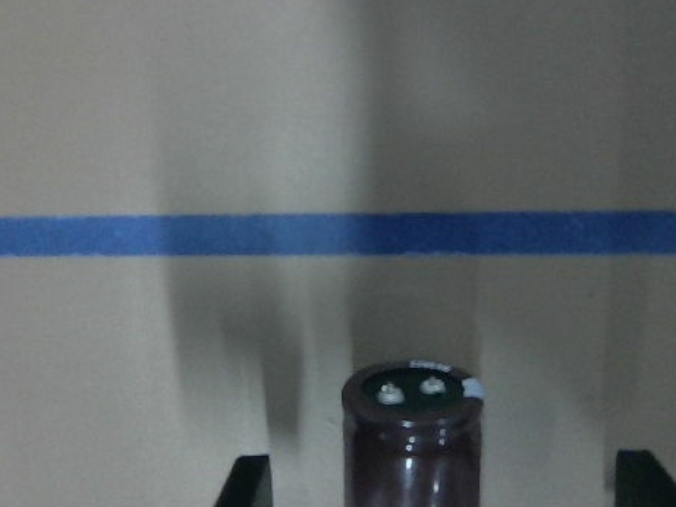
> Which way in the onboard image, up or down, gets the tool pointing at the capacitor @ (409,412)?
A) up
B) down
A)
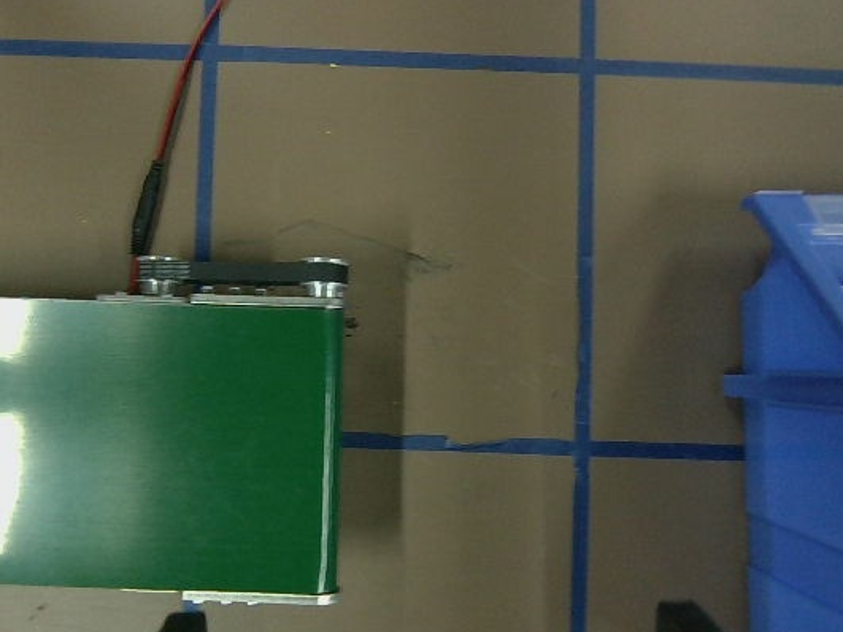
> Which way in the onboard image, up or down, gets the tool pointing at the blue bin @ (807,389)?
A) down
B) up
B)
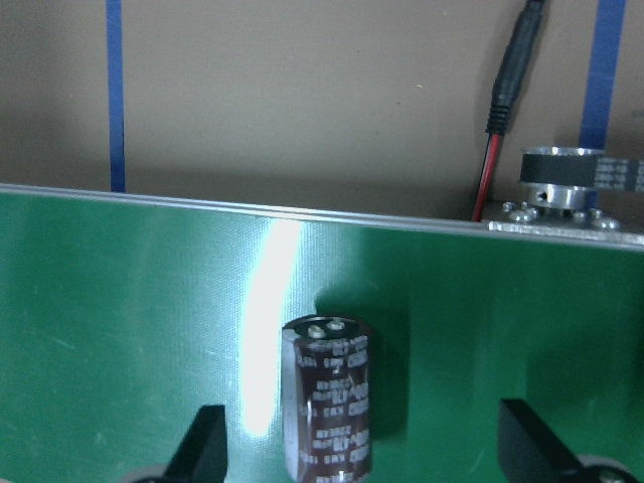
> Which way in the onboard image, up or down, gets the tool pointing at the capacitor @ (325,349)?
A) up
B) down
A)
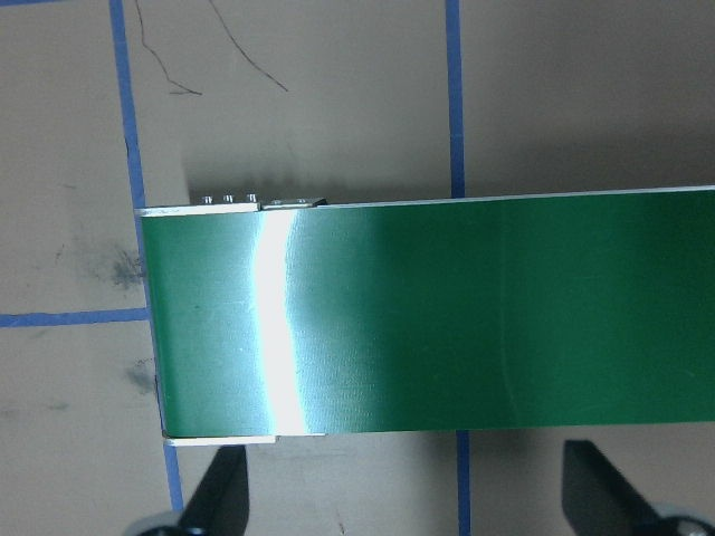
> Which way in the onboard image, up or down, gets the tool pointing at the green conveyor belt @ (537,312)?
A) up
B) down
A)
